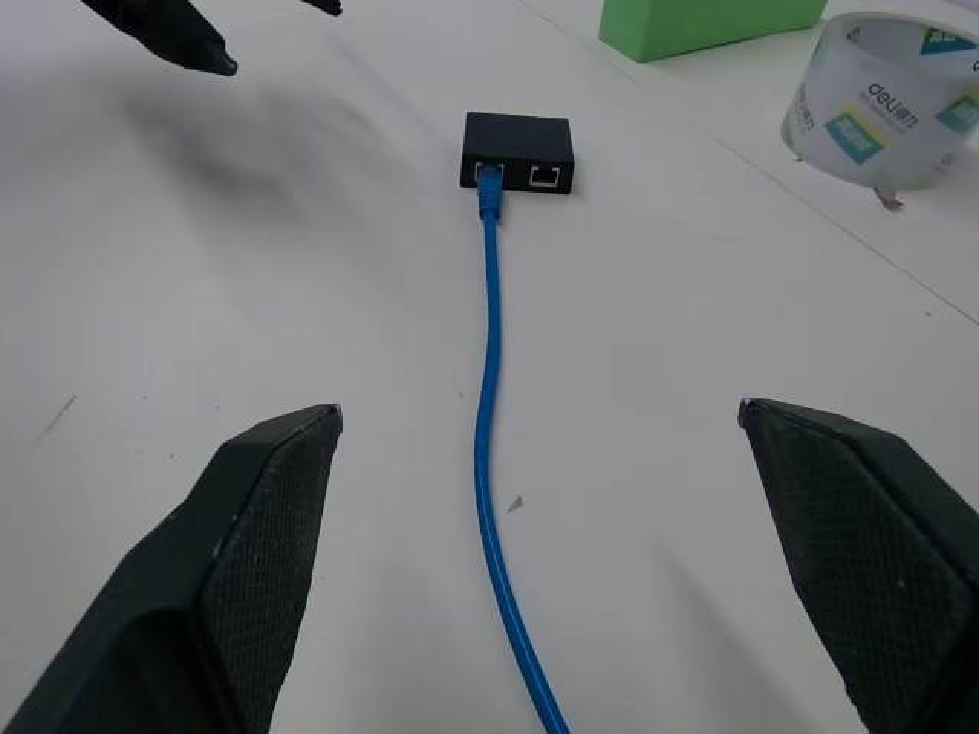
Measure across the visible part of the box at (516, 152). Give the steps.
Physical span ≈ 5.5 cm
Endpoints: (462, 149), (573, 157)
Span in pixels = √((573 - 462)² + (157 - 149)²) = 111 px
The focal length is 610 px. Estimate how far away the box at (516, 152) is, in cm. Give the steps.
Depth = focal length · physical span / span in pixels = 610 · 5.5 / 111 = 30.2 cm
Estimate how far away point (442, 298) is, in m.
0.247
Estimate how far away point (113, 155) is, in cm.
30.2
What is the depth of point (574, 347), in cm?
23.3
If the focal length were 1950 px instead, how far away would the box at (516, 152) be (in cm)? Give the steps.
Depth = focal length · physical span / span in pixels = 1950 · 5.5 / 111 = 96.6 cm
